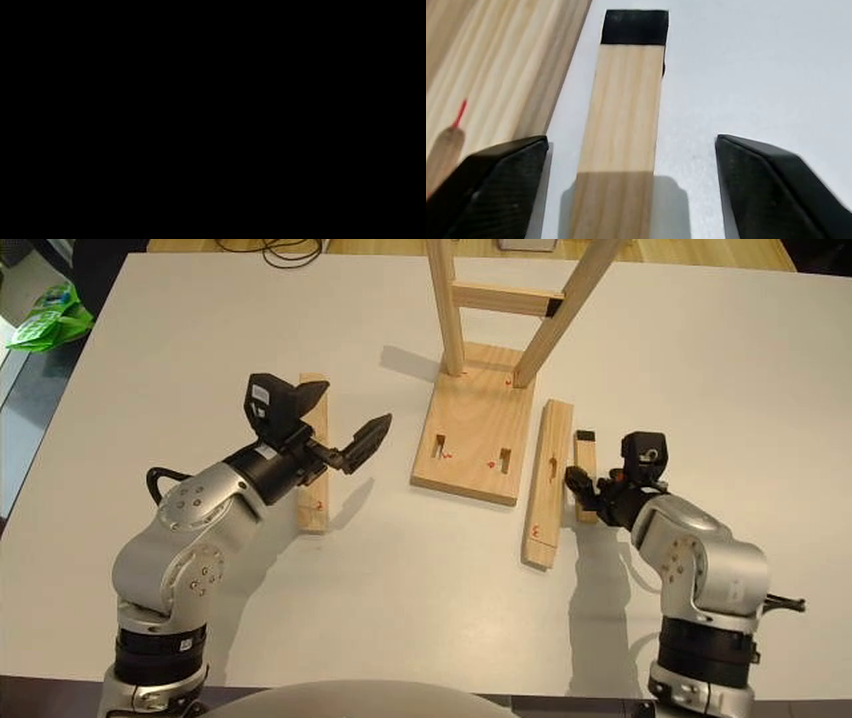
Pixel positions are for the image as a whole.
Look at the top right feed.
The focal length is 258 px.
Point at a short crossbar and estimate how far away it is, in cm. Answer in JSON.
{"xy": [619, 110], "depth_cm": 9.9}
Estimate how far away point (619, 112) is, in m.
0.10
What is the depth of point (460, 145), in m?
0.09
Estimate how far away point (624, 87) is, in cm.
10.2
